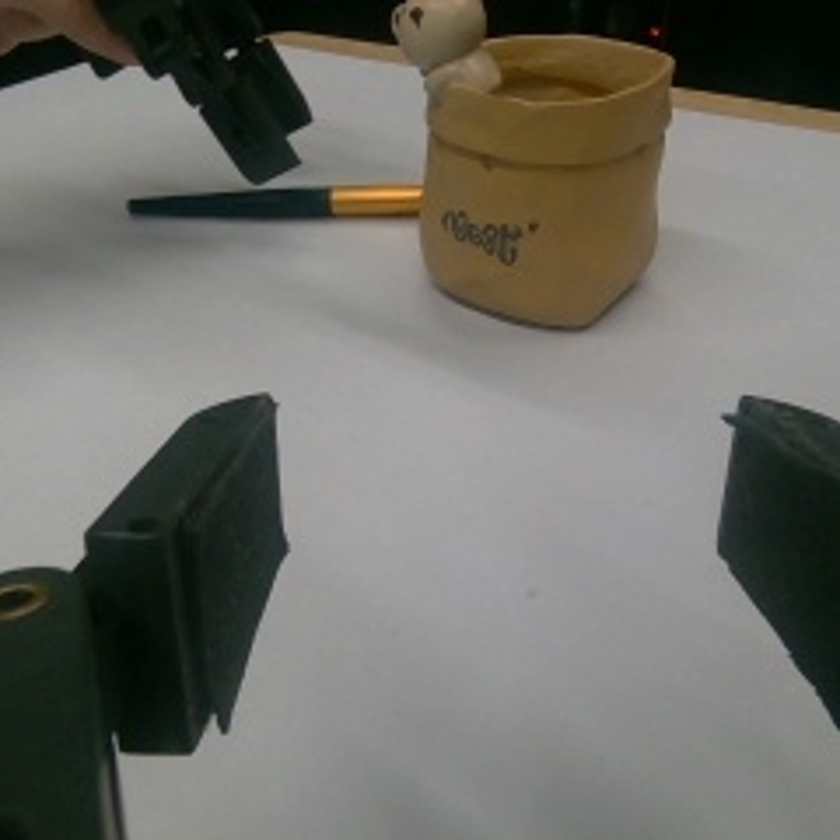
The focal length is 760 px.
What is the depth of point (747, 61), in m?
1.654
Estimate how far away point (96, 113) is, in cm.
48.5
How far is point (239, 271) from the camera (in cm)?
31.0
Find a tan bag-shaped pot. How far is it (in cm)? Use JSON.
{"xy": [544, 148], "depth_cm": 22.1}
